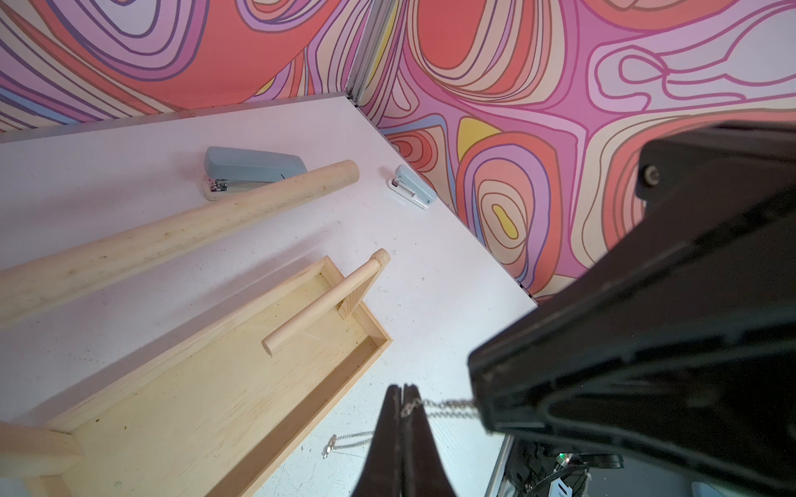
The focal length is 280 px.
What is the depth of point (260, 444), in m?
0.293
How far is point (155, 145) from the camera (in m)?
0.410
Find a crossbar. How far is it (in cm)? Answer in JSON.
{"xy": [172, 235], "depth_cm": 13.1}
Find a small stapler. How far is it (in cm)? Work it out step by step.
Location: (411, 186)
Edge pixels: (394, 173), (434, 201)
Size in pixels = √((434 − 394)² + (201 − 173)²) = 49 px
Physical size ≈ 10.3 cm
Distance = focal length × physical size ÷ size in pixels = 280 × 10.3 ÷ 49 = 58.9 cm
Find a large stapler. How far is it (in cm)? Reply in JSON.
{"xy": [249, 169], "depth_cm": 40.1}
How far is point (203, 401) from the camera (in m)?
0.290
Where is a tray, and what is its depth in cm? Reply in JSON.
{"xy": [215, 409], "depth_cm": 29.1}
